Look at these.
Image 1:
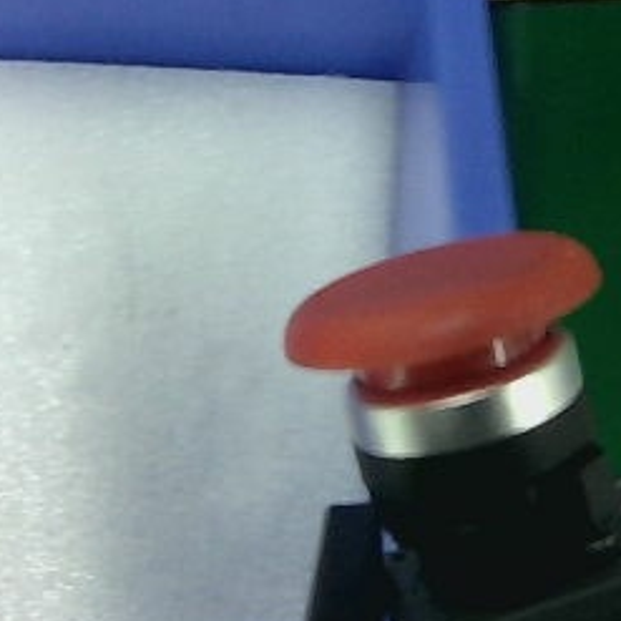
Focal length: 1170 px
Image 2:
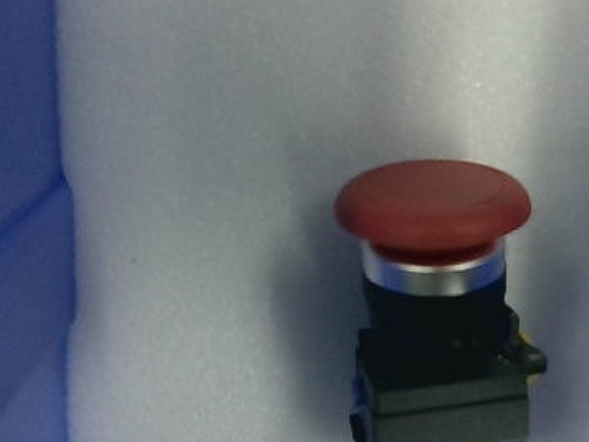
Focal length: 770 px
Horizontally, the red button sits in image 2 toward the right.
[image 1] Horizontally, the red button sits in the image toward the right.
